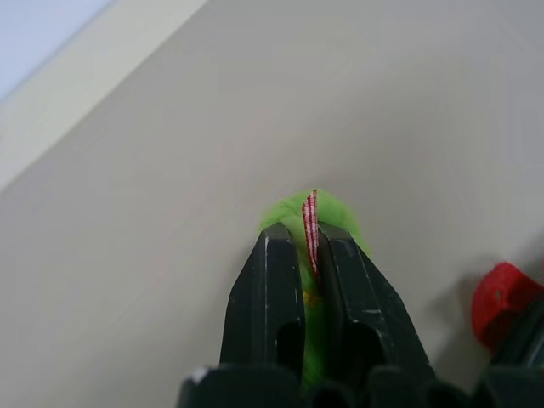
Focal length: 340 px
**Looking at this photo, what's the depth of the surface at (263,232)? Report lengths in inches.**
3.3 in.

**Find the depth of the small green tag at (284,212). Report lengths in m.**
0.110 m.

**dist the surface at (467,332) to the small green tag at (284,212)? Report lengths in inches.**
2.8 in.

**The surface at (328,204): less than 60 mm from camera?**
No.

